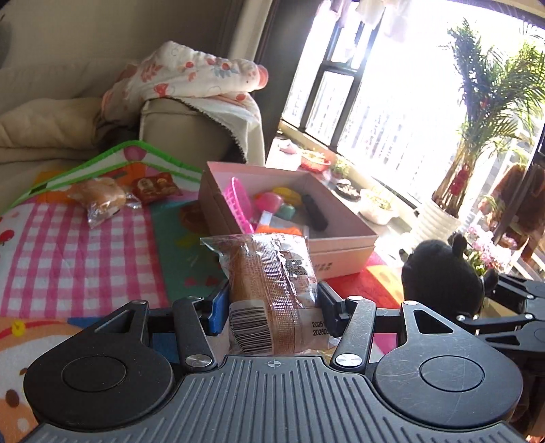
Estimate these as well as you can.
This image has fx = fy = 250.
Operator: From the camera, how far is the surface at column 316, row 73 (m)?
Robot: 2.93
Operator: what is distance of the surface at column 292, row 8 to the camera
Answer in m.
Robot: 0.76
Operator: Give me the range from the camera to the surface at column 385, row 68. Answer in m.
Robot: 2.12
Operator: What's the depth of the surface at column 323, row 123 in this frame (m)?
Robot: 2.99
Operator: Estimate the distance between the camera and the surface at column 203, row 67. Answer in m.
Robot: 0.48
